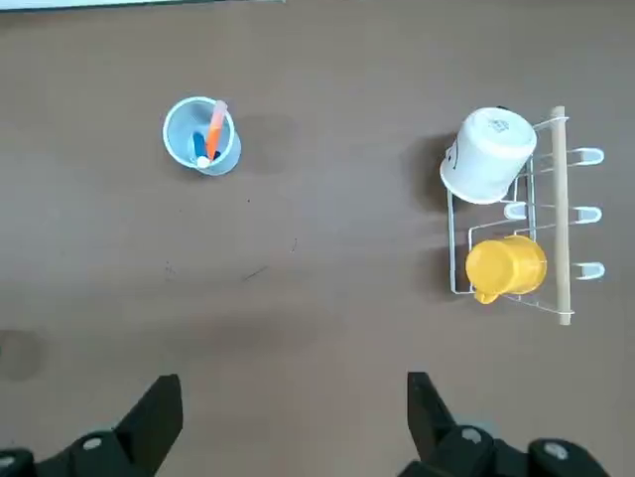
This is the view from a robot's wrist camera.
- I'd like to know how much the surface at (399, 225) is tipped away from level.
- 0°
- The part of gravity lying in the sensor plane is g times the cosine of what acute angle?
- 87°
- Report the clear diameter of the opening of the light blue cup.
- 8.1 centimeters
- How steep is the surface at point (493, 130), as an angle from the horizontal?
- 33°
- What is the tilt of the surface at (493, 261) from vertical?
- 40°
